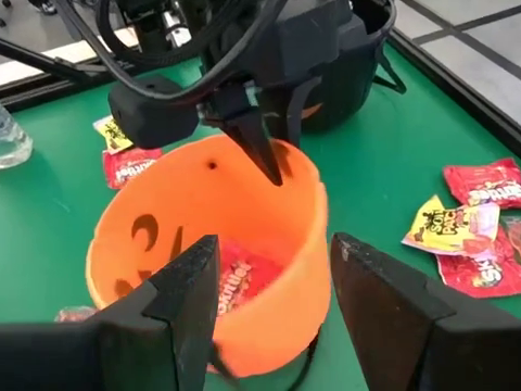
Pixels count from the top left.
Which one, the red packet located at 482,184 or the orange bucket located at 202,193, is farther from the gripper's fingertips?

The red packet

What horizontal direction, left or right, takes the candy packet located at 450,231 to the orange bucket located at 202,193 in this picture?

Left

